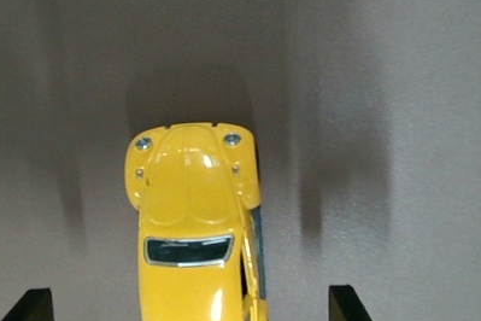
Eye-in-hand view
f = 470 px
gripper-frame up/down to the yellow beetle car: 2 inches up
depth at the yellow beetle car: 6 inches
